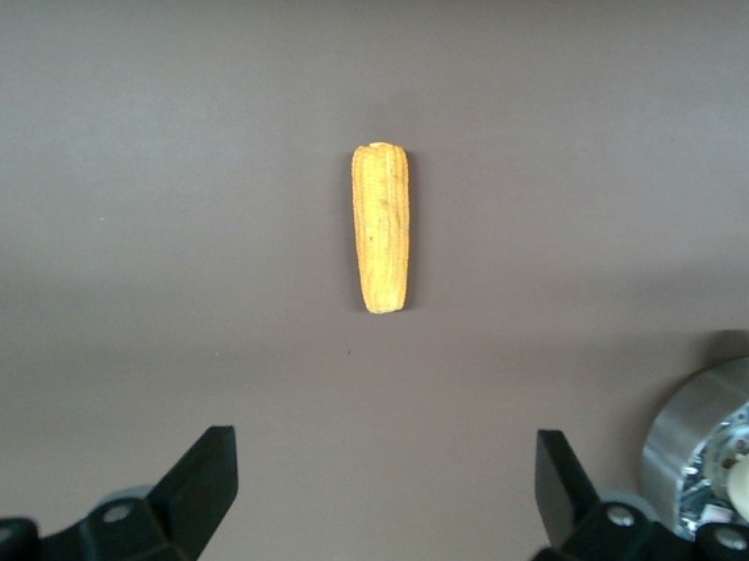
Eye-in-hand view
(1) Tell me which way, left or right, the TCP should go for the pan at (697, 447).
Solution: I'm going with right.
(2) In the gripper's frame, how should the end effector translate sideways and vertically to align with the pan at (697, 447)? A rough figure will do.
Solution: Move the gripper 26 cm right and 14 cm down.
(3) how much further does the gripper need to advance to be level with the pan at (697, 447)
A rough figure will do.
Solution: Estimated 27 cm.
